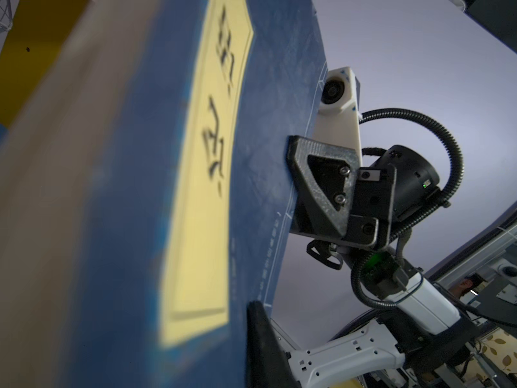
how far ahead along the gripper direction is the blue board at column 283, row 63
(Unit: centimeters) About 5.5 cm.
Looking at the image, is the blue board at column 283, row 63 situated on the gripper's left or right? Right.
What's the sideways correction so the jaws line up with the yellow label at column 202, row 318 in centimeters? Left: 0.7 cm.
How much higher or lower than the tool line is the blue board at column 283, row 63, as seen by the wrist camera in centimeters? Up: 9.2 cm.
